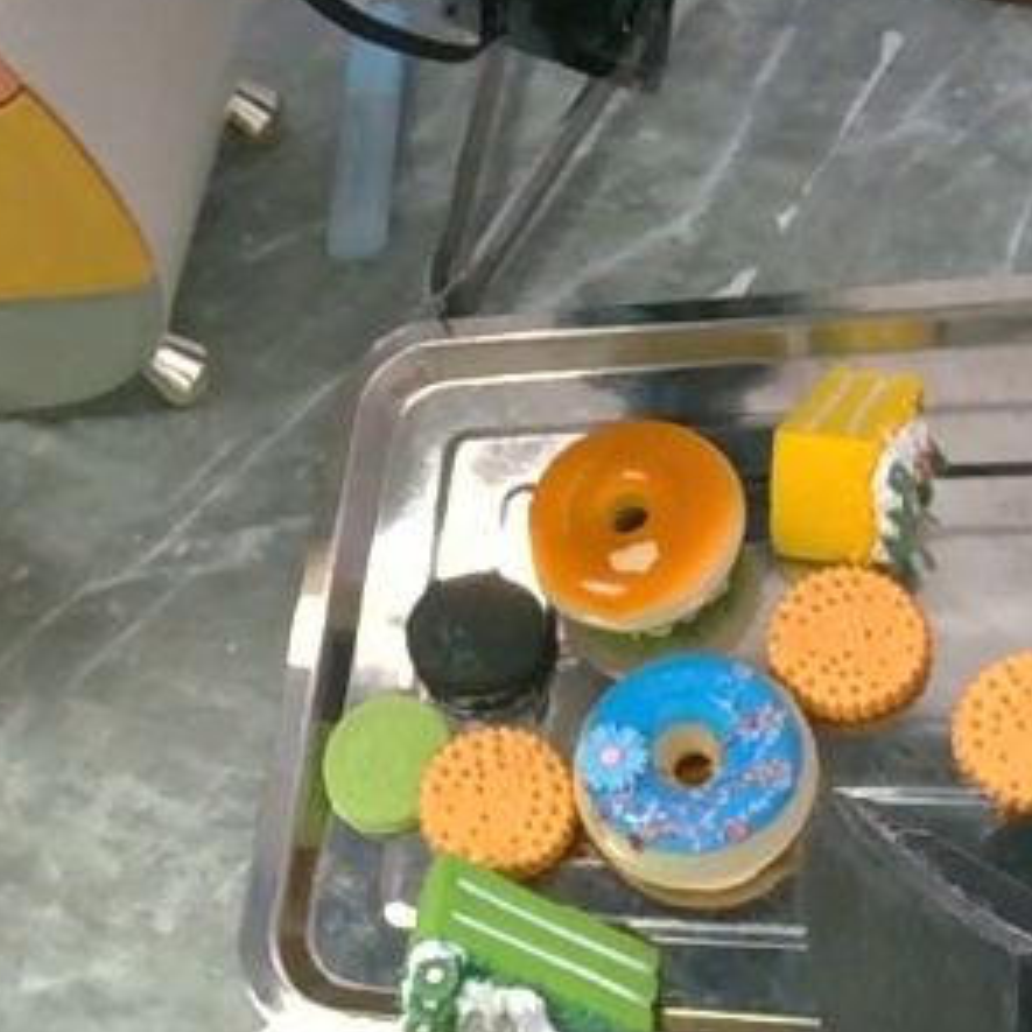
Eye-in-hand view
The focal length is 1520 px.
Prompt: If the blue doughnut were slid sideways to the farther side edge of the photo, which edge would it reach, left or right?
A) right
B) left
Response: B)

Prompt: Would shoving the blue doughnut leftward bring it closer to the middle of the picture?
A) yes
B) no
Response: A)

